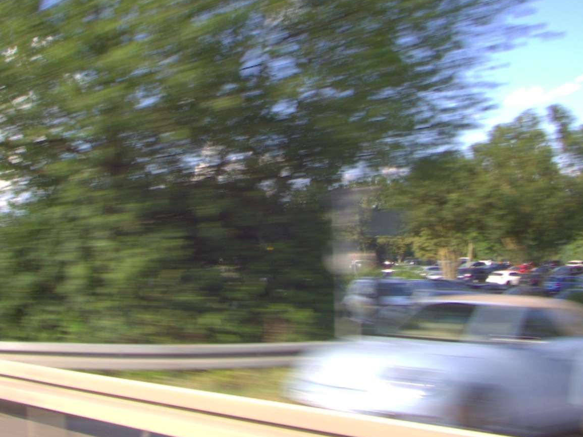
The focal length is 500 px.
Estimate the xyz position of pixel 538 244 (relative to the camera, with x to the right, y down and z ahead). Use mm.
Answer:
(13539, 1503, 29905)

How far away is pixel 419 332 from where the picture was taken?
18.1 ft

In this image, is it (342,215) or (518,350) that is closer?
(518,350)

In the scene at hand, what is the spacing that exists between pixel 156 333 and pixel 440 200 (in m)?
26.5

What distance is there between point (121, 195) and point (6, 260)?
203 cm

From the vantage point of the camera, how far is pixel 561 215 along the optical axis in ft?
91.3

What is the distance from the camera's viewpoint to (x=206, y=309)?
786 cm

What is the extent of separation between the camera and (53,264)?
757 cm

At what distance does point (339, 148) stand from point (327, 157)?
0.30 meters

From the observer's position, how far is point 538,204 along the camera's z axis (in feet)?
97.1

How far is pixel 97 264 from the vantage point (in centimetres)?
793

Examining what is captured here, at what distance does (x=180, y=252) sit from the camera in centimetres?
806

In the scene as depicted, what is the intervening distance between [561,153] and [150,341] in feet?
86.7

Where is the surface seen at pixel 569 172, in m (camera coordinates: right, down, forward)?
(13.64, -2.12, 27.30)

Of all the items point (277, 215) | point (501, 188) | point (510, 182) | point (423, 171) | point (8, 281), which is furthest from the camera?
point (501, 188)

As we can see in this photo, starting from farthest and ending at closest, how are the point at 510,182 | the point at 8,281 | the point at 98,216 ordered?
the point at 510,182 > the point at 8,281 > the point at 98,216

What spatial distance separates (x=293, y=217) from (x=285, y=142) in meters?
1.44

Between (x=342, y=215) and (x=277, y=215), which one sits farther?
(x=277, y=215)

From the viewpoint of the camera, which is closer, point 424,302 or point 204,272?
point 424,302

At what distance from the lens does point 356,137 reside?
7942 millimetres

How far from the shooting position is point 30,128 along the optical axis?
20.8 feet

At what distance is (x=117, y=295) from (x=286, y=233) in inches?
148

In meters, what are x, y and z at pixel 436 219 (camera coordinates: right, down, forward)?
(8.67, 0.14, 31.97)
